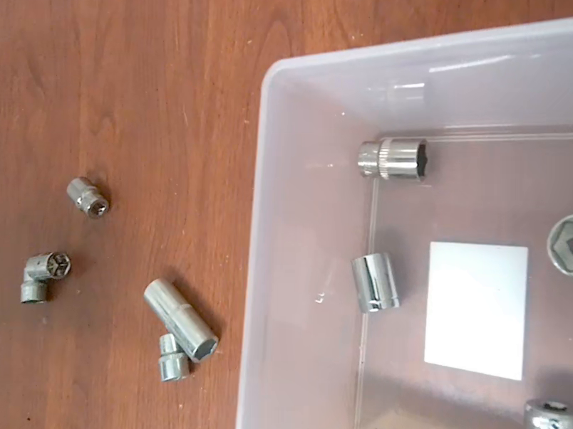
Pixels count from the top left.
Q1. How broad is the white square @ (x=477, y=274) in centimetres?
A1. 3.5 centimetres

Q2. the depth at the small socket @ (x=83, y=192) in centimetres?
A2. 30.9 centimetres

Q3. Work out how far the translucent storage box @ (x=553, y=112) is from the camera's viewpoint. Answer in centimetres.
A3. 15.7 centimetres

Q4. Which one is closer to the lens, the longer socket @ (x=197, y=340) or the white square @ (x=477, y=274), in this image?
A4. the white square

